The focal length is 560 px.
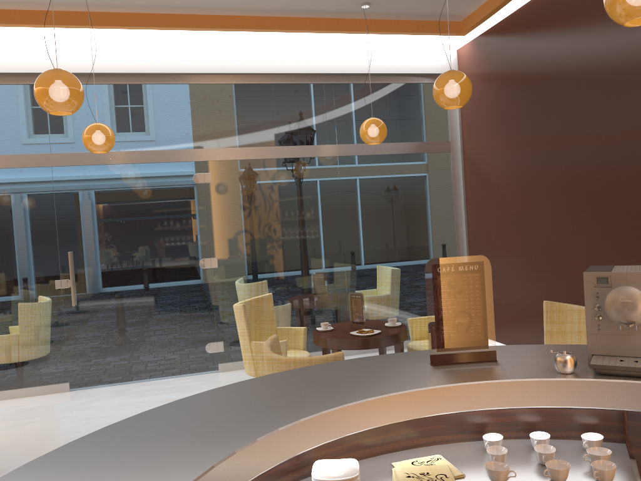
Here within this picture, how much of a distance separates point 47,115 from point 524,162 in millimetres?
5207

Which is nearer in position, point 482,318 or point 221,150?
point 482,318

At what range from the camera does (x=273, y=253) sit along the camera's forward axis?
22.0 ft

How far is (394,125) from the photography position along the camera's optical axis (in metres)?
7.09

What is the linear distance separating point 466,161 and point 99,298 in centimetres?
476

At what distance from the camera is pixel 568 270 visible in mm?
5349

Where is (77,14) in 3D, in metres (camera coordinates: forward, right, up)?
(5.66, -2.48, 2.31)

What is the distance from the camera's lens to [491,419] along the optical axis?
2.09 meters

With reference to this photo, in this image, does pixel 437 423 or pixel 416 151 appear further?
pixel 416 151

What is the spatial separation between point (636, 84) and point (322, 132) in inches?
139

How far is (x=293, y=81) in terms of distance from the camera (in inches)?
265

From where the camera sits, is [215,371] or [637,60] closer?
[637,60]

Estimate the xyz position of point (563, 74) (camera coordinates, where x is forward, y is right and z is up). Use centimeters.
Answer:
(522, 228, 156)

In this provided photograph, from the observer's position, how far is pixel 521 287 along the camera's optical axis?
6.18 metres

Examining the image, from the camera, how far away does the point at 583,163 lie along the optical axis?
5.02m

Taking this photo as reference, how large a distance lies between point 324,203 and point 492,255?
84.1 inches

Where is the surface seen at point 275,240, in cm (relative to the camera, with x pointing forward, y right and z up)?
(672, -54, 0)

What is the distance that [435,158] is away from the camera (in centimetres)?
723

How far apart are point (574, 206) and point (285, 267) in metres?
3.27

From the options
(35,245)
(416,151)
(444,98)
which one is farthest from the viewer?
(416,151)

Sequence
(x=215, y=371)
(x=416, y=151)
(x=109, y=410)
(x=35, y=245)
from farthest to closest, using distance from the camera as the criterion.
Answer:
(x=416, y=151)
(x=215, y=371)
(x=35, y=245)
(x=109, y=410)

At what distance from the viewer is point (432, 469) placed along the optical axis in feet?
6.09

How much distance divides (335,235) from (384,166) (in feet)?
3.55
